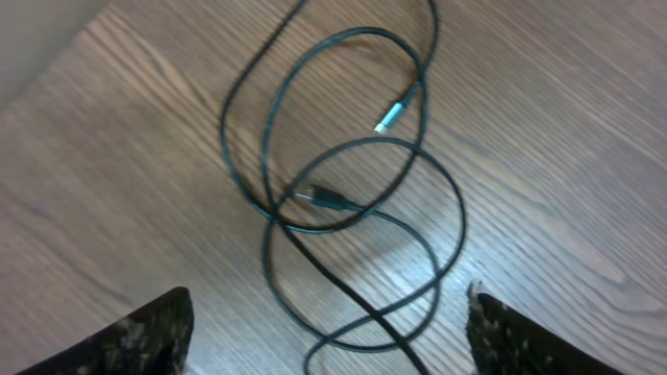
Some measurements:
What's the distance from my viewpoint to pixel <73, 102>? ~283 mm
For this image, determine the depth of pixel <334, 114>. ~280 mm
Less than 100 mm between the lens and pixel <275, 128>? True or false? false
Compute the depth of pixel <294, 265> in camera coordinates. ~272 mm
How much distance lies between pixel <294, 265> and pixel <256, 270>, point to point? ~31 mm
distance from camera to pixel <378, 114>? ~280 mm
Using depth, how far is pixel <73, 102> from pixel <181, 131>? ~97 mm
